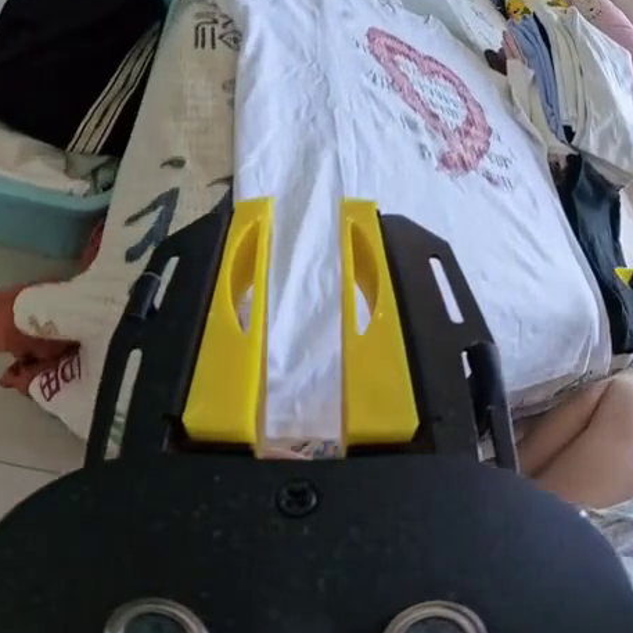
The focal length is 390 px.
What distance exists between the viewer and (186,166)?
0.261 metres

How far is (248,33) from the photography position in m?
0.316

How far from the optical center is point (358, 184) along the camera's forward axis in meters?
0.322

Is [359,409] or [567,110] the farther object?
[567,110]

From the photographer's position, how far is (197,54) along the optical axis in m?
0.303

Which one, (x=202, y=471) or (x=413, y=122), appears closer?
(x=202, y=471)

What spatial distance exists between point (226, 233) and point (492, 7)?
2.066m

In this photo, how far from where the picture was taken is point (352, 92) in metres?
0.371

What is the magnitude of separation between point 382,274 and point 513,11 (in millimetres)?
2135

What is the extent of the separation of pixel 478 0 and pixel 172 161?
5.771 feet

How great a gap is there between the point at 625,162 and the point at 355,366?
992 mm

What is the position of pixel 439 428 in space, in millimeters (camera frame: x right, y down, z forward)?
(22, 21, 69)

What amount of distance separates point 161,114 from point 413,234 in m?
0.279

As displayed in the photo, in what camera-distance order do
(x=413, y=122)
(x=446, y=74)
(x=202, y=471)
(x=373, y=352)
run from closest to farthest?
(x=202, y=471) → (x=373, y=352) → (x=413, y=122) → (x=446, y=74)

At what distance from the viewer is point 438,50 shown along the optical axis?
22.90 inches

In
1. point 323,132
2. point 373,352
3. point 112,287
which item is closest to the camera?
point 373,352

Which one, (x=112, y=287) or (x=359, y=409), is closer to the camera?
(x=359, y=409)

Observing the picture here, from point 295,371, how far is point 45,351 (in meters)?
0.278

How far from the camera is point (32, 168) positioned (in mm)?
405

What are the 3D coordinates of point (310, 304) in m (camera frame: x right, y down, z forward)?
(-0.004, -0.008, 0.262)

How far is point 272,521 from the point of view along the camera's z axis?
5.4cm

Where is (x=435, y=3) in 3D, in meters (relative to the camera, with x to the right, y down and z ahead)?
(0.331, -0.791, 0.759)

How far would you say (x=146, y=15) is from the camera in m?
0.502
